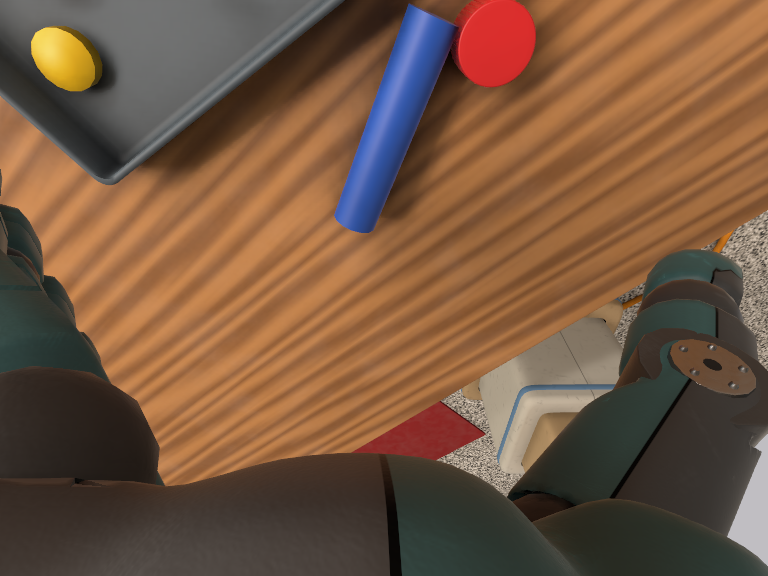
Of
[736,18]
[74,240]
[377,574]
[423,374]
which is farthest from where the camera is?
[423,374]

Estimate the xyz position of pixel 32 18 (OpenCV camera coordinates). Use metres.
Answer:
(-0.202, -0.155, 0.247)

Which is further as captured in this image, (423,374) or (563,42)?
(423,374)

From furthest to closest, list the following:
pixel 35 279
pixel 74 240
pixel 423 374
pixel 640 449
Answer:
1. pixel 423 374
2. pixel 74 240
3. pixel 35 279
4. pixel 640 449

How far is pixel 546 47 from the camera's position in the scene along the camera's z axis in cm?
27.1

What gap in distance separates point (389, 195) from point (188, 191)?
15.0 centimetres

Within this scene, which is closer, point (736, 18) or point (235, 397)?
point (736, 18)

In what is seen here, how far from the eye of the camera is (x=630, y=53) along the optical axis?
10.83 inches

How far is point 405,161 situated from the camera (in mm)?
313

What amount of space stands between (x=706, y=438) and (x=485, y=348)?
34.9 cm

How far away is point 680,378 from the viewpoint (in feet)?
0.330

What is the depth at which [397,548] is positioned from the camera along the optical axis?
28 millimetres

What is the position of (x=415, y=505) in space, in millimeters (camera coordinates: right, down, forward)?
(2, 16, 31)

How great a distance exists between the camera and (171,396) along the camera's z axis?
0.460 metres

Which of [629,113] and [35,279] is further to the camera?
[629,113]

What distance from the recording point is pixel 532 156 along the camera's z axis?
314 millimetres

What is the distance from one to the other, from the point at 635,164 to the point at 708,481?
0.979 ft

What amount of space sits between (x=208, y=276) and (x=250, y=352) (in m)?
0.095

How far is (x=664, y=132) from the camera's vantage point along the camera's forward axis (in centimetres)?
30.7

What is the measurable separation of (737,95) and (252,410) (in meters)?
0.508

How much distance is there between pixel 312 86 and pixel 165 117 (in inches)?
3.89

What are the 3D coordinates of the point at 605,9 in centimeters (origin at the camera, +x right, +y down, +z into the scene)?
(13.4, -16.8, 26.0)

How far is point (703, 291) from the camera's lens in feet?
0.441
